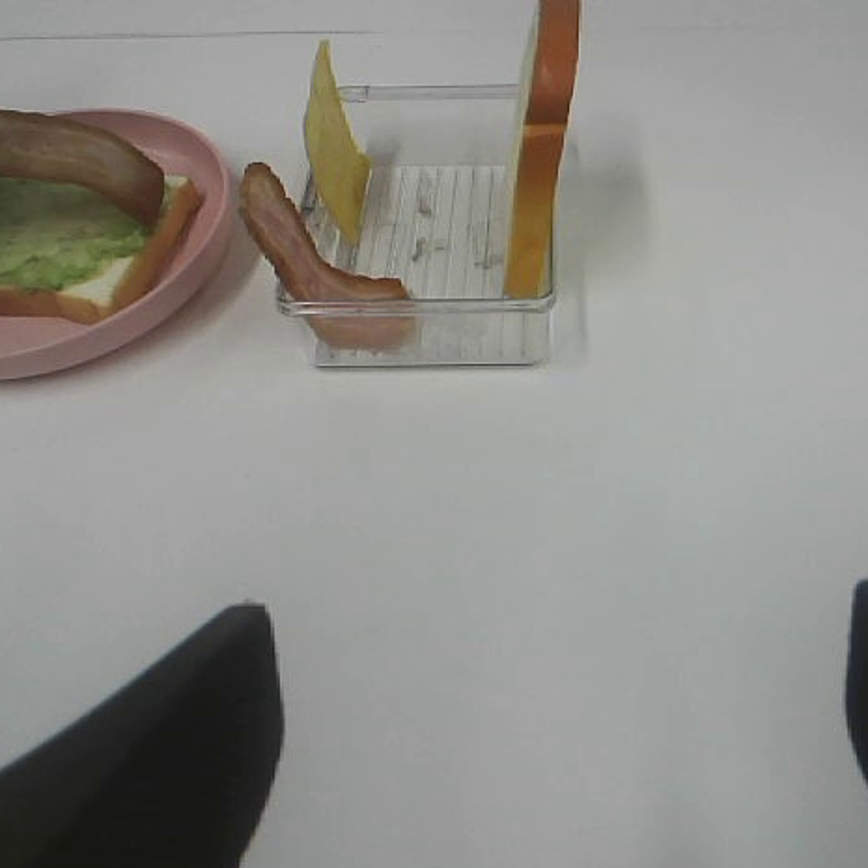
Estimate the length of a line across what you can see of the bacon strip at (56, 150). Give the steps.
Physical size ≈ 3.3 cm
Edges: (49, 180), (65, 118)
Apparent size = √((65 − 49)² + (180 − 118)²) = 64 px
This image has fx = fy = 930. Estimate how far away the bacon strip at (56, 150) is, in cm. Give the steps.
Distance = focal length × physical size / apparent size = 930 × 3.3 / 64 = 48.0 cm
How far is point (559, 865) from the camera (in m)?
0.322
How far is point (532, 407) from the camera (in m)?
0.458
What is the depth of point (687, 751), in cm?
34.6
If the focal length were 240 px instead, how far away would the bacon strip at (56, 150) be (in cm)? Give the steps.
Distance = focal length × physical size / apparent size = 240 × 3.3 / 64 = 12.4 cm
